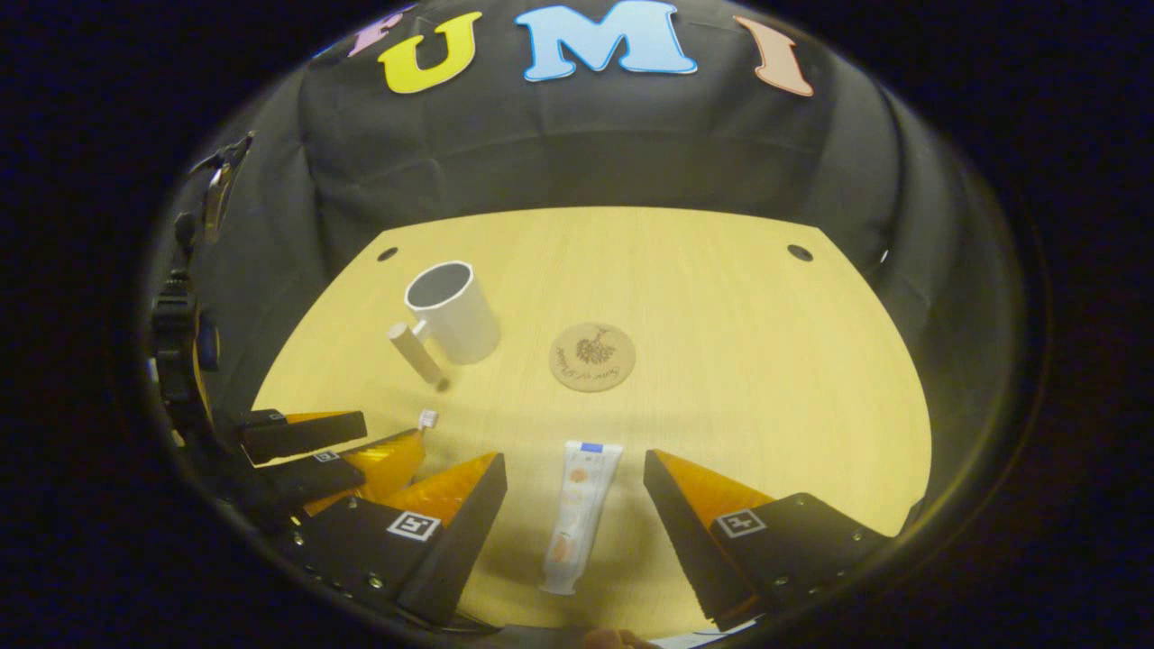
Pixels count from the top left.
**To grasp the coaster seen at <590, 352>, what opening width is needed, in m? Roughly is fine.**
Something like 0.09 m.

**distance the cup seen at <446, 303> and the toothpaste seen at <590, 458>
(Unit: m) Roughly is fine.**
My estimate is 0.18 m.

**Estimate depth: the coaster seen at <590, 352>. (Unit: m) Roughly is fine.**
About 0.29 m from the camera.

